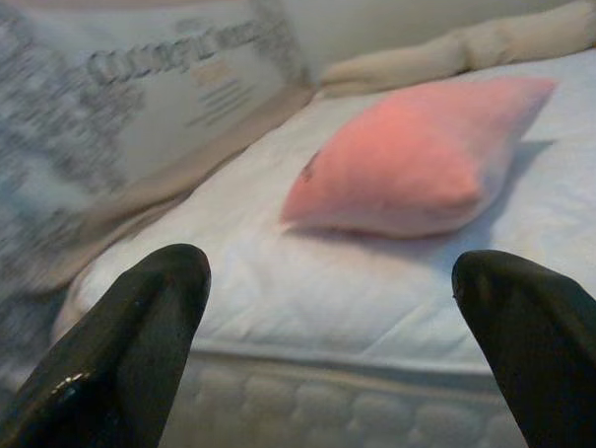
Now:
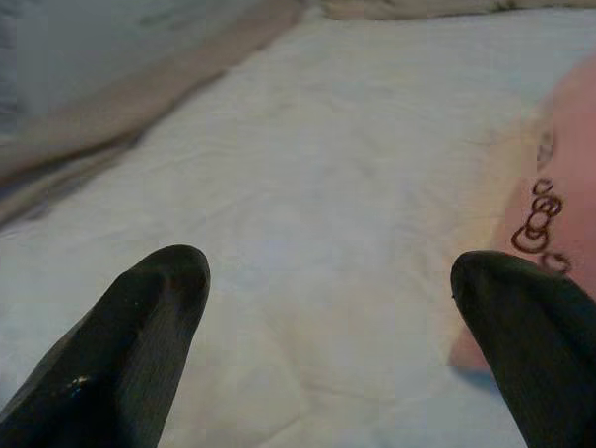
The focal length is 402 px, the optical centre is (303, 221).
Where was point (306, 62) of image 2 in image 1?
[303, 133]
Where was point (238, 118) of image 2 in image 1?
[250, 175]
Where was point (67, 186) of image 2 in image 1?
[145, 224]
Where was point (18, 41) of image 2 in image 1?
[120, 144]
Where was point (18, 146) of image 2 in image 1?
[119, 202]
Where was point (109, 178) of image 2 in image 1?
[170, 217]
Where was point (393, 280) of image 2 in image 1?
[314, 244]
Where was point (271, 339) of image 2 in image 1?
[249, 277]
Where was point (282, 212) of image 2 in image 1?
[265, 221]
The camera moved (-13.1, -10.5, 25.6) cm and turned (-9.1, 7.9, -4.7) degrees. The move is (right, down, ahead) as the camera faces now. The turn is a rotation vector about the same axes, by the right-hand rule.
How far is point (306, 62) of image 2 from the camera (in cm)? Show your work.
Same point in image 1: (303, 133)
Lens distortion: small
With the camera's turn undone = (303, 133) rotated by (9.1, -7.9, 4.7) degrees = (256, 60)
Shift in x = 256 − 306 = -50 px
Pixels from centre = 256 − 303 = -47 px
Depth = (focal length × move right − pixels from centre × move ahead) ÷ shift = (402 × (-13.1) − (-47) × 25.6) ÷ (-50) = (-5266.2 − (-1203.2)) ÷ (-50) = -4063 ÷ (-50) = 81.3 cm
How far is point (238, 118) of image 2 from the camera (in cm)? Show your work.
Same point in image 1: (250, 175)
Lens distortion: small
With the camera's turn undone = (250, 175) rotated by (9.1, -7.9, 4.7) degrees = (196, 99)
Shift in x = 196 − 238 = -42 px
Pixels from centre = 196 − 303 = -107 px
Depth = (focal length × move right − pixels from centre × move ahead) ÷ shift = (402 × (-13.1) − (-107) × 25.6) ÷ (-42) = (-5266.2 − (-2739.2)) ÷ (-42) = -2527 ÷ (-42) = 60.2 cm
